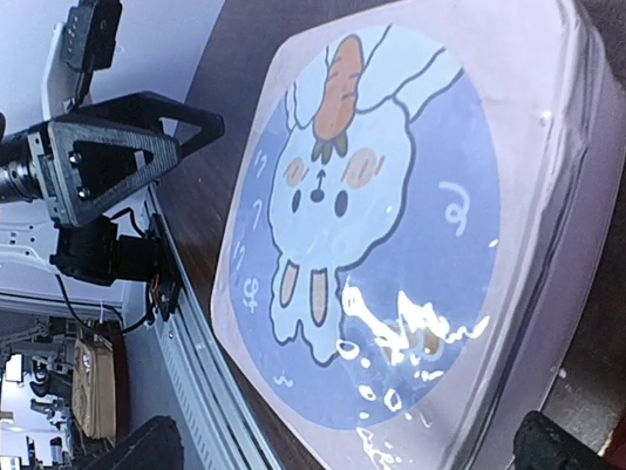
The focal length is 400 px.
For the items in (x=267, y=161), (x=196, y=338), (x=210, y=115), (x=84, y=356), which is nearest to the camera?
(x=267, y=161)

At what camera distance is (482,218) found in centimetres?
9.6

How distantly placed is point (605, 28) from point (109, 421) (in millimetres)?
871

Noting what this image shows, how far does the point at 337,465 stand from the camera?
0.424ft

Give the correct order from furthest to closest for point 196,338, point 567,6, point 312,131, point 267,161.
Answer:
point 196,338
point 267,161
point 312,131
point 567,6

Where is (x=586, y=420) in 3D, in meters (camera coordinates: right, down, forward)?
(0.100, 0.069, 0.111)

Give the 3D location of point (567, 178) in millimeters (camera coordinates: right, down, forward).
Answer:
(62, -14, 82)

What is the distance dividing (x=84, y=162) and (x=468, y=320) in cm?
21.2

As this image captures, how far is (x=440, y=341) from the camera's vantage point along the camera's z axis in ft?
0.335

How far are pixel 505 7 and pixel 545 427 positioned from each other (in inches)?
4.41

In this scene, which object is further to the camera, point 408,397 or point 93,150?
point 93,150

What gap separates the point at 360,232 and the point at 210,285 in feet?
0.954

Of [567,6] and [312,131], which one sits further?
[312,131]

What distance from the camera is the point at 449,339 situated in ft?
0.326

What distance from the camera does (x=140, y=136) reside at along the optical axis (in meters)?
0.200

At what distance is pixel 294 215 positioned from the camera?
0.170 metres

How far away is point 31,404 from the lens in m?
2.813

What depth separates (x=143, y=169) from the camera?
0.679ft

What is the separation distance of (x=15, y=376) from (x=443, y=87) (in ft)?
14.538

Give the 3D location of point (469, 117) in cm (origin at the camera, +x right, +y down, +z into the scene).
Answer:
(4.3, -3.3, 10.1)

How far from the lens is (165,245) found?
0.533m

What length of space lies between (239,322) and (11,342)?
54.76 inches

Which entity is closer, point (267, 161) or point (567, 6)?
point (567, 6)
